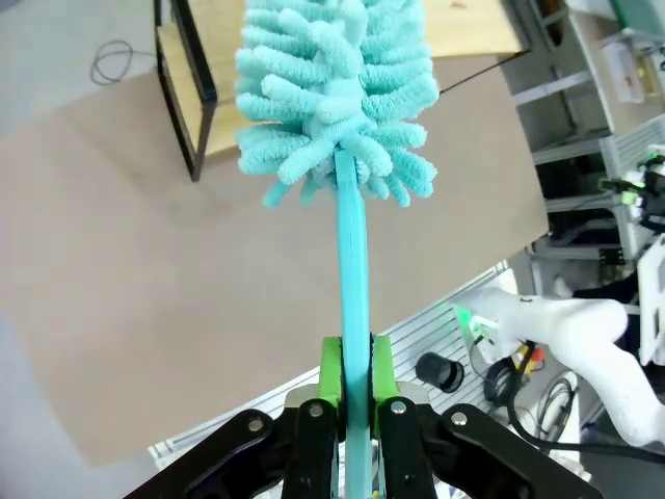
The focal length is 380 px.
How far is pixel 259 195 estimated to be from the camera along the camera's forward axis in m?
0.620

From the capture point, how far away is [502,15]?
379 millimetres

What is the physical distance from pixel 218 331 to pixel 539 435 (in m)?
1.031

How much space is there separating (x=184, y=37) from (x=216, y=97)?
0.059m

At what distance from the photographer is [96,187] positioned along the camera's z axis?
515 millimetres

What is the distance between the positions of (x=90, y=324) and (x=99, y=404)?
0.468 ft

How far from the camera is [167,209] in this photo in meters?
0.564

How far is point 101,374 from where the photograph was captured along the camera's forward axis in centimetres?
52.5

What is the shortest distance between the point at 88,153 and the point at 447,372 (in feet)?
2.936

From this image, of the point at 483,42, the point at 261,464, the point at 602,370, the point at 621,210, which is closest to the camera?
the point at 261,464

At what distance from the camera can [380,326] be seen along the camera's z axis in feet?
2.350

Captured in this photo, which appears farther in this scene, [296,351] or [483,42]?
[296,351]

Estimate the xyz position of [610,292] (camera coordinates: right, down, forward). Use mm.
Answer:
(1716, 233, 1888)

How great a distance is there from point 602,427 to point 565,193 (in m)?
1.920

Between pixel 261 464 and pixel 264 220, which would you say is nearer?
pixel 261 464

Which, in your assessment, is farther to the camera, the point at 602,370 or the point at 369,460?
the point at 602,370

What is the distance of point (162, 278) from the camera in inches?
22.22

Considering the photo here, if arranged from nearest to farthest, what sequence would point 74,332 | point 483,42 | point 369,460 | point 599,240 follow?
1. point 369,460
2. point 483,42
3. point 74,332
4. point 599,240

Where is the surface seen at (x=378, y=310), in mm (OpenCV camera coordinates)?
(87, 106, 712)

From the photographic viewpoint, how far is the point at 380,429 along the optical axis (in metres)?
0.096

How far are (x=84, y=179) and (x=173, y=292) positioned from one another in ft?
0.784

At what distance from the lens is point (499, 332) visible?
0.906 m

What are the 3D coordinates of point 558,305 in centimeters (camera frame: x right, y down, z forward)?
(53.0, 11.8, 77.4)
